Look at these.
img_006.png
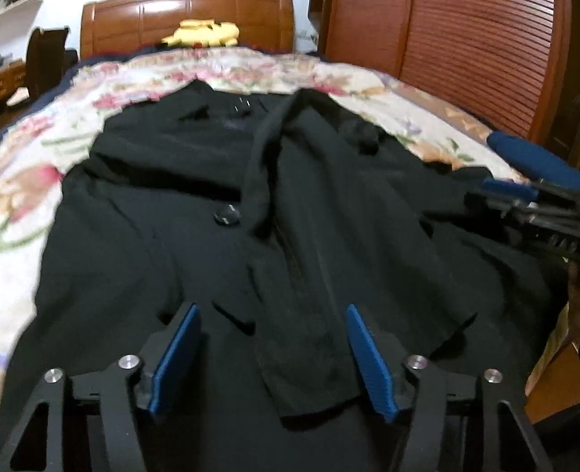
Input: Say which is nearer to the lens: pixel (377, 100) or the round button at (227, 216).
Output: round button at (227, 216)
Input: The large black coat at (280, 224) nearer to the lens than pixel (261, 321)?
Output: No
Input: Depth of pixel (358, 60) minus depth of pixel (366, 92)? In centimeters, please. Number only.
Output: 48.3
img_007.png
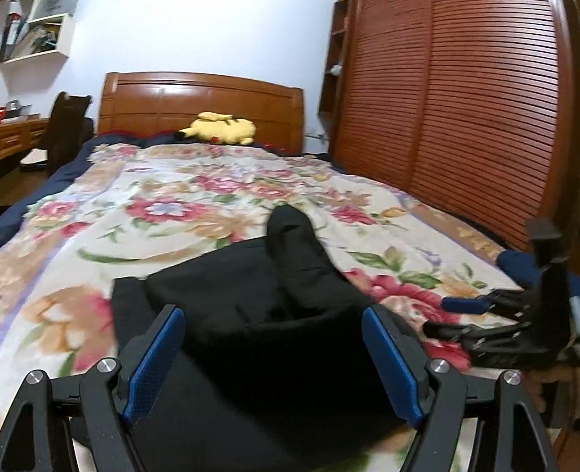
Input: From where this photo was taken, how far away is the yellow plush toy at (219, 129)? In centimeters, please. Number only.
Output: 150.5
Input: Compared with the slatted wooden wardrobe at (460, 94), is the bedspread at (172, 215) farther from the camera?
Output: No
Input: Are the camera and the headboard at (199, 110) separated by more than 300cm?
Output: No
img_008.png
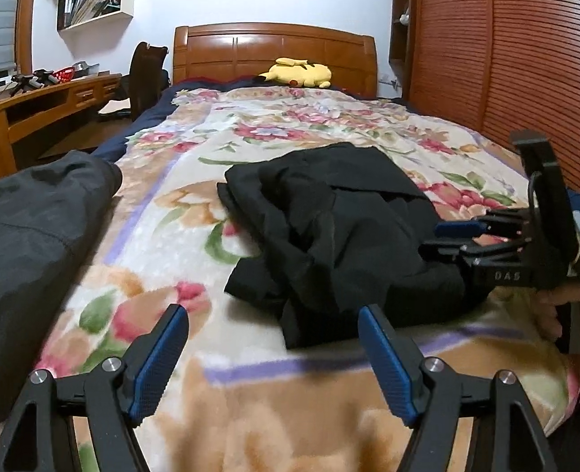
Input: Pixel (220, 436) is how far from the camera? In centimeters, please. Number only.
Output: 11.4
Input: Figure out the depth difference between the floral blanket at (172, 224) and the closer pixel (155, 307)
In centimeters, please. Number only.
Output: 11.0
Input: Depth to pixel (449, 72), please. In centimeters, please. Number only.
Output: 113.5
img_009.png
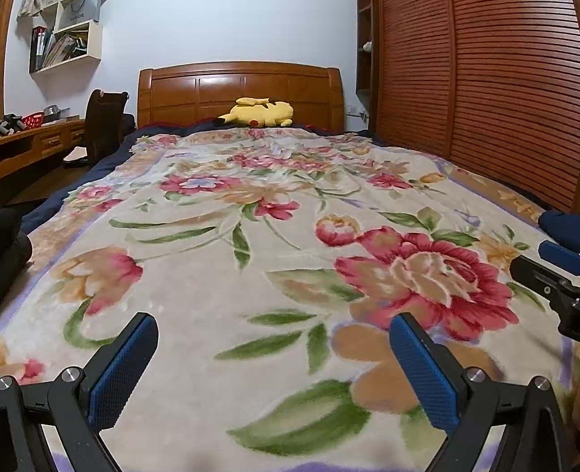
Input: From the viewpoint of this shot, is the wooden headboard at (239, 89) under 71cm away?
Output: No
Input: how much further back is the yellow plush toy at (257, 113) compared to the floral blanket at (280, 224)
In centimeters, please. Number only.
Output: 105.5
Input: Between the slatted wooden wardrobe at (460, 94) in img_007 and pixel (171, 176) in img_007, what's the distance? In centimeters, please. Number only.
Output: 115.9
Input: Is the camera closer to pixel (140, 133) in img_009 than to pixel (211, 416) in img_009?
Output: No
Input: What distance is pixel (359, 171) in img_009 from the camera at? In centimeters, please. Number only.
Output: 82.6
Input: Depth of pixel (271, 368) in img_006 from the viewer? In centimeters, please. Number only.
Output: 11.4
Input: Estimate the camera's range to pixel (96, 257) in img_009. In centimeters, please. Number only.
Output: 32.6
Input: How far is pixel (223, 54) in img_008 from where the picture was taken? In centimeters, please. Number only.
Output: 148.3
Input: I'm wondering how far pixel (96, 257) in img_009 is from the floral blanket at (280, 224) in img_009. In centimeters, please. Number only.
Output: 29.9
